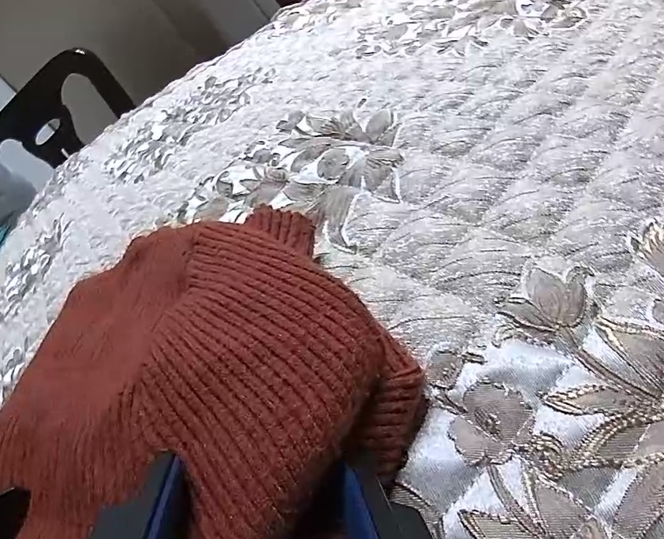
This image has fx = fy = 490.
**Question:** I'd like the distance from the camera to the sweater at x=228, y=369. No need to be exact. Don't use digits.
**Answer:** twelve centimetres

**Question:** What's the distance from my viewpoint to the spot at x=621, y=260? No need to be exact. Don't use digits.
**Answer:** thirteen centimetres

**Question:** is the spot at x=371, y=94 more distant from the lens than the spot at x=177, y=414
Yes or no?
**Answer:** yes

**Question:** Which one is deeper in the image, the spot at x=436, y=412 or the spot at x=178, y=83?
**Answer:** the spot at x=178, y=83

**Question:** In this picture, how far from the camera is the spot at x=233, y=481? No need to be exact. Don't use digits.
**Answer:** ten centimetres

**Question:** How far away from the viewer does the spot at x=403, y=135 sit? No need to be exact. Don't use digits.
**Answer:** twenty-four centimetres

